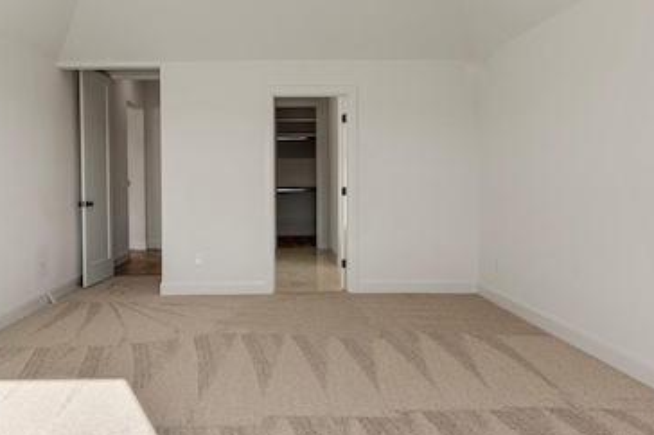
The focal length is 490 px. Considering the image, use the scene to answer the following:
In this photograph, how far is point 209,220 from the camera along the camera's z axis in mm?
5148

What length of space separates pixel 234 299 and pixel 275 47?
2.62 meters

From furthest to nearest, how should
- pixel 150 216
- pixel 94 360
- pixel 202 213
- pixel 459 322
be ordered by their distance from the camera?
pixel 150 216 → pixel 202 213 → pixel 459 322 → pixel 94 360

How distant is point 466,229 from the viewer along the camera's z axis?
5486 millimetres

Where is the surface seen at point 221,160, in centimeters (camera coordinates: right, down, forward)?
(-114, -61, 511)

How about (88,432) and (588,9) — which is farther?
(588,9)

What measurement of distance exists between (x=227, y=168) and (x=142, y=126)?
383cm

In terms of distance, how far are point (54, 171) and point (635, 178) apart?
16.0ft

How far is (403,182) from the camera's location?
5375mm

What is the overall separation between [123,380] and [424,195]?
3.60m

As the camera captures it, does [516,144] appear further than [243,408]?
Yes

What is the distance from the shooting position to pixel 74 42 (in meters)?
4.61

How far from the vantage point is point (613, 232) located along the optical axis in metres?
3.44

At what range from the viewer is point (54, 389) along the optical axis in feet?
8.92

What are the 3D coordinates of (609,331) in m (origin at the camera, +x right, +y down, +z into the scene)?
(1.81, 0.73, 3.50)

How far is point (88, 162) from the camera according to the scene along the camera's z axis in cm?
521

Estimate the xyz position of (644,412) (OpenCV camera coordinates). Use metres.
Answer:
(1.59, 0.99, 2.78)

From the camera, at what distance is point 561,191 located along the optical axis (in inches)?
158

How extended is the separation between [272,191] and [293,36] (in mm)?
1587

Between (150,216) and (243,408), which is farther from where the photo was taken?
(150,216)

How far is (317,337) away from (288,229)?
243 inches

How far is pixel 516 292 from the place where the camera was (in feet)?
15.5

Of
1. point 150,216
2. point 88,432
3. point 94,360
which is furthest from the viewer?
point 150,216
